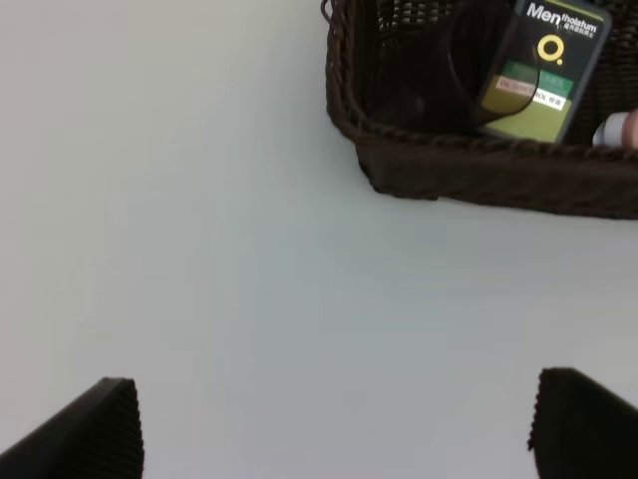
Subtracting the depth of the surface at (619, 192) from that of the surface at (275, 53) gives 3 inches.
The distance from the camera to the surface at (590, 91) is 18 inches.
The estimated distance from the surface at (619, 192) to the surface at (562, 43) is 4 inches.
